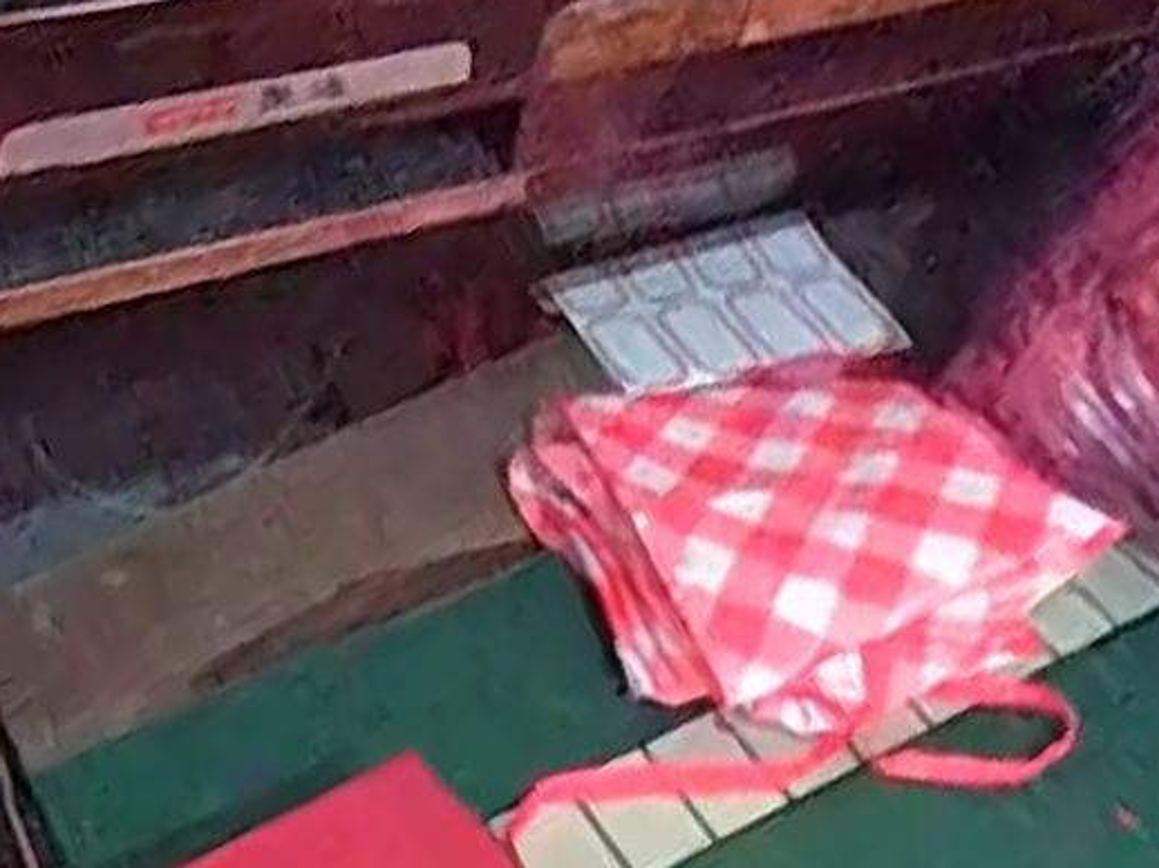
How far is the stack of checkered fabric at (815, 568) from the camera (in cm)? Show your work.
Opposite edges: (598, 610), (1122, 530)
True span ≈ 18.8 cm
Span in pixels = √((1122 − 598)² + (610 − 530)²) = 530 px
Focal length ≈ 1710 px
Depth = focal length × true span / span in pixels = 1710 × 18.8 / 530 = 60.7 cm
